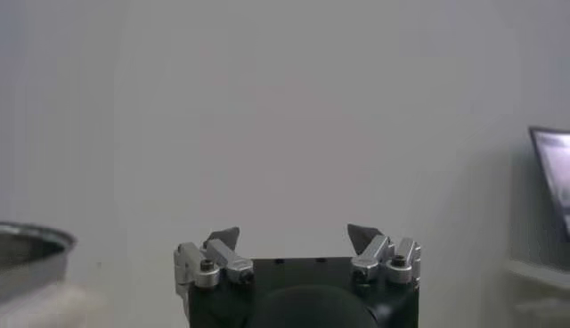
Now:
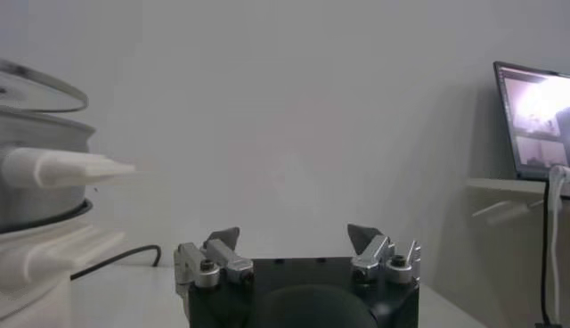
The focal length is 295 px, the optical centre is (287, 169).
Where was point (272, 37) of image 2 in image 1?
[283, 107]
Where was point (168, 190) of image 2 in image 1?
[171, 266]
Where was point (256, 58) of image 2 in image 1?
[267, 128]
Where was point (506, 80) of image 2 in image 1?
[544, 146]
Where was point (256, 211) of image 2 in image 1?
hidden
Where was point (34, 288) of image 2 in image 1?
out of view
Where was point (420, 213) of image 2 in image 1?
[451, 296]
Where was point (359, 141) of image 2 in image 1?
[378, 214]
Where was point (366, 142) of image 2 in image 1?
[386, 215]
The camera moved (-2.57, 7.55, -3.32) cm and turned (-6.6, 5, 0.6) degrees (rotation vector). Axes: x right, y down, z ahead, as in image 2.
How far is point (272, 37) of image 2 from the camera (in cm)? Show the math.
Match in image 1: (283, 107)
Lens distortion: small
Corrected for the turn = (283, 107) rotated by (6.6, -5, -0.6) degrees = (256, 70)
Disparity in y = 70 - 37 = 33 px
Pixels from centre = 70 - 169 = -99 px
Depth = (focal length · move down - pixels from centre · move ahead) / disparity = (295 · 7.55 - (-99) · (-3.32)) / 33 = (2227.25 - 328.68) / 33 = 1898.57 / 33 = 57.5 cm
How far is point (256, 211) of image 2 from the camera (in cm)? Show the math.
Match in image 1: hidden, so can't triangulate
Depth ≈ 56.6 cm
